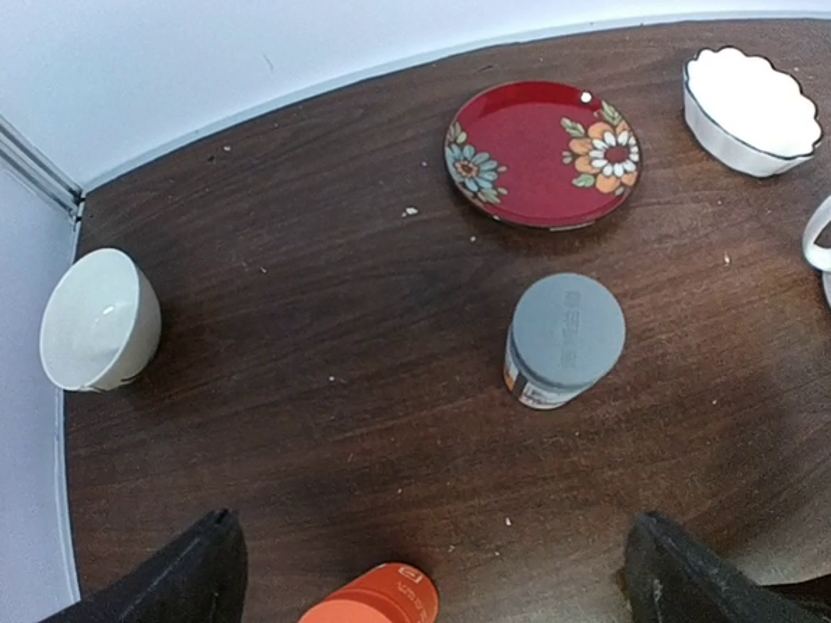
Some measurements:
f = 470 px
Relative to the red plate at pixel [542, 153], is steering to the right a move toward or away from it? toward
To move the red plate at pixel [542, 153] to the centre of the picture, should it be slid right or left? left
